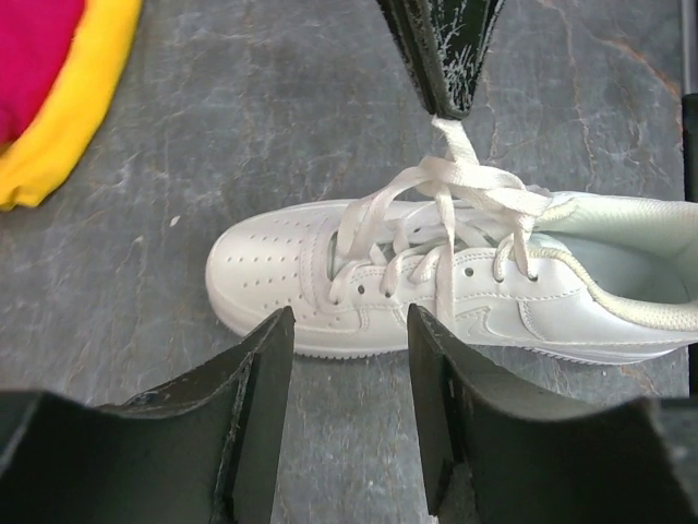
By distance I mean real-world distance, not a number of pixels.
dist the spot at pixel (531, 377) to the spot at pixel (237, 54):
32.8 cm
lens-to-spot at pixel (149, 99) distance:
33.5 cm
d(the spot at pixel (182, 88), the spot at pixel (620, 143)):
33.8 cm
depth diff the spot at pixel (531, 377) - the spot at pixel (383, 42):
-8.4 cm
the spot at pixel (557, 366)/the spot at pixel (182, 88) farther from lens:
the spot at pixel (182, 88)
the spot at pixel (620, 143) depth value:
31.4 cm
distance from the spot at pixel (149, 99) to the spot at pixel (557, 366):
35.5 cm
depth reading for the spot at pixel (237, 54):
34.8 cm
